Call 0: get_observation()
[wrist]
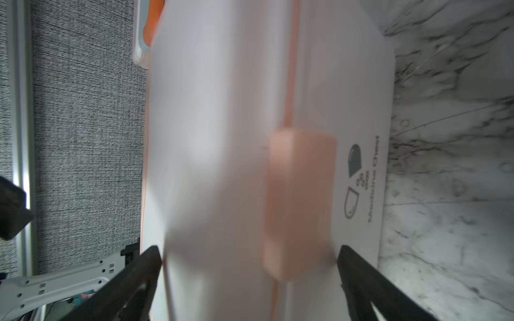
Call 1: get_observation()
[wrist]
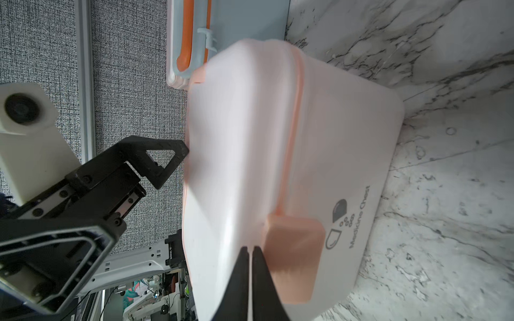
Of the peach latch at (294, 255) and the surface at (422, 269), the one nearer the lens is the peach latch at (294, 255).
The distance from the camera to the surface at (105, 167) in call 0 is sixty-two centimetres.
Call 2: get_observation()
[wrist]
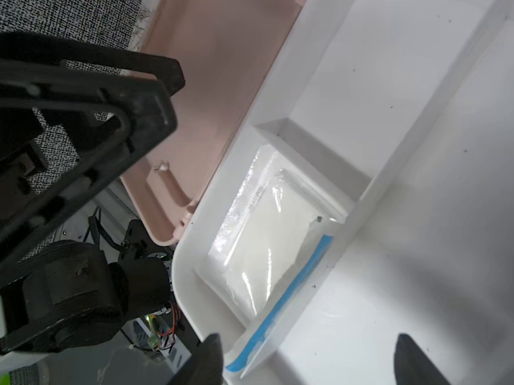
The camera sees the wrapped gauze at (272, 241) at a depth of eighteen centimetres.
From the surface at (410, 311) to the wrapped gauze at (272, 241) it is eight centimetres.
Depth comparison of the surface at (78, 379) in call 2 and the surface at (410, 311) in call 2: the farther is the surface at (78, 379) in call 2.
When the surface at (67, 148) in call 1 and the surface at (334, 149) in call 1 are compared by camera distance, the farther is the surface at (67, 148) in call 1.
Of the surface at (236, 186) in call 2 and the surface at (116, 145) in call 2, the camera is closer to the surface at (116, 145) in call 2.
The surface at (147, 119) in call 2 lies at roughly ten centimetres from the camera.
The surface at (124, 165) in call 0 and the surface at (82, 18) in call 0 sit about forty-three centimetres from each other.
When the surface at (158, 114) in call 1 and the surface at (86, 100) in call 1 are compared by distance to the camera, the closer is the surface at (86, 100) in call 1.
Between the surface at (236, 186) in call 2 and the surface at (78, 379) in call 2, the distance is fifty-two centimetres.
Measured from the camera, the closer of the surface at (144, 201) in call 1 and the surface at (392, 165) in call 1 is the surface at (392, 165) in call 1.
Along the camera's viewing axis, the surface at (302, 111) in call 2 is seventeen centimetres out.
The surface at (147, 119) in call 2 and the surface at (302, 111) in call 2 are ten centimetres apart.
